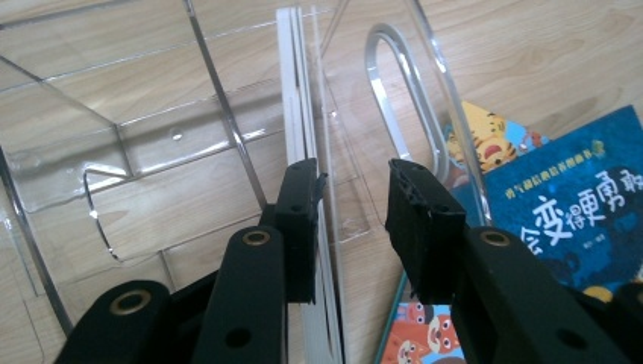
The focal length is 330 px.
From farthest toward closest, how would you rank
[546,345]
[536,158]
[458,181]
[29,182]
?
[536,158] → [29,182] → [458,181] → [546,345]

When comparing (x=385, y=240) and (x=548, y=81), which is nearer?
(x=385, y=240)

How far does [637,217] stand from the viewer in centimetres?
28.3

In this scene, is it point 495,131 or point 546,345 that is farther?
point 495,131

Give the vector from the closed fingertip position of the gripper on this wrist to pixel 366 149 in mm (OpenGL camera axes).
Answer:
(27, 29, -160)

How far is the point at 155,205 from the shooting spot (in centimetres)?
24.1

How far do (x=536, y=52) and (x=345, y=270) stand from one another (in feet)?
0.896

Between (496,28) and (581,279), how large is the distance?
23.3 cm

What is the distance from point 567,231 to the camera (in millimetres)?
270

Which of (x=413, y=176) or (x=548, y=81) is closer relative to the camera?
(x=413, y=176)

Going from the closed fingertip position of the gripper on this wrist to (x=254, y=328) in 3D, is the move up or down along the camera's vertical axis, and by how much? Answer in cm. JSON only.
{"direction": "down", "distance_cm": 2.1}

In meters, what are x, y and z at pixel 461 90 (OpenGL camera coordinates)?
(0.125, 0.082, -0.294)

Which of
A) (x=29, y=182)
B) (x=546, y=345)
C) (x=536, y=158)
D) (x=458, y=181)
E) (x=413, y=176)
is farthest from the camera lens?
(x=536, y=158)

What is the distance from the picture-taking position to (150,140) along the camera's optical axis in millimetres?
243

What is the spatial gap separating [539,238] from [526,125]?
10.8 centimetres

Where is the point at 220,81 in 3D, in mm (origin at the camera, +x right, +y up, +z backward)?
(-79, 79, -256)

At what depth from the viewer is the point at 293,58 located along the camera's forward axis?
5.19 inches

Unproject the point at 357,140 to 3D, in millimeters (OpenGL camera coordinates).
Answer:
(29, 34, -271)

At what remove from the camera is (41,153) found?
0.755 ft

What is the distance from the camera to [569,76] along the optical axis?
1.037 feet

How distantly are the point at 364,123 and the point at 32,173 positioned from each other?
245 millimetres

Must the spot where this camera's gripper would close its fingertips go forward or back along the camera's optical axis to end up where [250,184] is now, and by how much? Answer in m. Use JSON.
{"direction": "forward", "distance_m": 0.142}

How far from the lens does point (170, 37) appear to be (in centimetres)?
25.1

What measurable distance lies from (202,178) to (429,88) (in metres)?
0.180

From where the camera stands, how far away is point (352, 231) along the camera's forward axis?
265 millimetres

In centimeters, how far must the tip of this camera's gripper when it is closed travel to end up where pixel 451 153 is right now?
5.2

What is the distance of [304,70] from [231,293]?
9.9 centimetres
